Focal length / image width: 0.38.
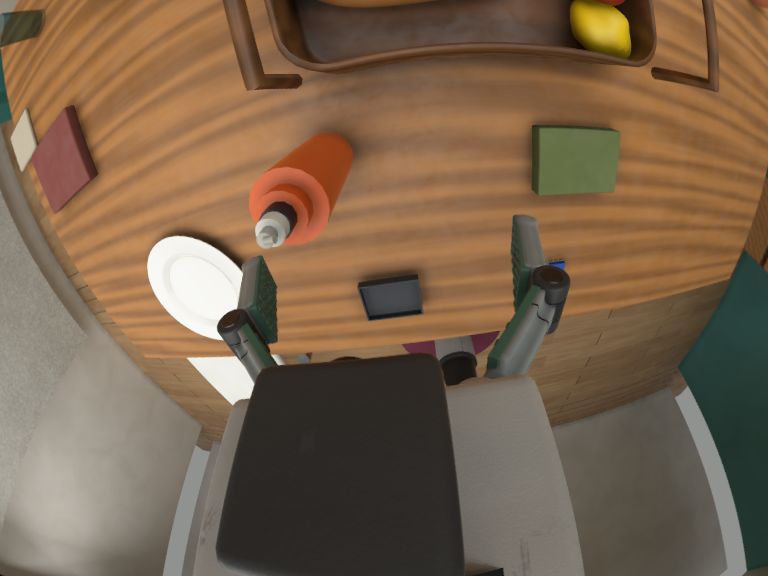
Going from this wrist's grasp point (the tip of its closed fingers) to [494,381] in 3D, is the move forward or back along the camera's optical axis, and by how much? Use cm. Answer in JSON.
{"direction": "back", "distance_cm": 9.8}

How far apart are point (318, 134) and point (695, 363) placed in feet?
12.978

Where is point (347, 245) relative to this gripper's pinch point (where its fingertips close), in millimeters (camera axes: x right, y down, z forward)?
(-56, -44, 278)

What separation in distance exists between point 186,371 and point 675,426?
5448 mm

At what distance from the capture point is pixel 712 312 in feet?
5.132

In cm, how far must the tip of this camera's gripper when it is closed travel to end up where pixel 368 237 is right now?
27.5

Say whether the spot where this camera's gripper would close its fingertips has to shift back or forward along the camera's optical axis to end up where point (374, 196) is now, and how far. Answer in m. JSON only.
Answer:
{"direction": "forward", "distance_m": 0.228}

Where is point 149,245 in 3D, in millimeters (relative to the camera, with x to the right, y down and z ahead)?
(-451, -82, 431)

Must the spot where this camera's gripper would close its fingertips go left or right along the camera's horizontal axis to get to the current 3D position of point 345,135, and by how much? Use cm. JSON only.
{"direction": "left", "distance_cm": 5.0}

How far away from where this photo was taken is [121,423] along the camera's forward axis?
69.88 inches

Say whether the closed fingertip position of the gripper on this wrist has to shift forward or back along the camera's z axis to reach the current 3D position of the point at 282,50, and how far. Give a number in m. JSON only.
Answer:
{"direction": "forward", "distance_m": 0.038}

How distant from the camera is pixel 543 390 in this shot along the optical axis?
6.977ft

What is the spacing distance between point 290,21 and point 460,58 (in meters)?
0.197

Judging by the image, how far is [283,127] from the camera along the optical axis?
32.1 cm

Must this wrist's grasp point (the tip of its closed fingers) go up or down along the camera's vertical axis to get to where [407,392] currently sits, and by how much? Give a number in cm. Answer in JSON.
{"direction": "down", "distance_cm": 3.4}

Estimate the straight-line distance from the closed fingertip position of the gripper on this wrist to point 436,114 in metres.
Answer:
0.254

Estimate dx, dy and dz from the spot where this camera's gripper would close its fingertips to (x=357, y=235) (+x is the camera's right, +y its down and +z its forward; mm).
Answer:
(-40, -57, 267)

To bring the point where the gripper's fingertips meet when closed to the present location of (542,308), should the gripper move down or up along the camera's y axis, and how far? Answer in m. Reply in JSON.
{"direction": "down", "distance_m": 0.028}

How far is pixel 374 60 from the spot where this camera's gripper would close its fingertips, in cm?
19.0

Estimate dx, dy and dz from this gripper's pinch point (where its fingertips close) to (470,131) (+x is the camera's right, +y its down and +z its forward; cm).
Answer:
(10.8, -17.7, 16.5)
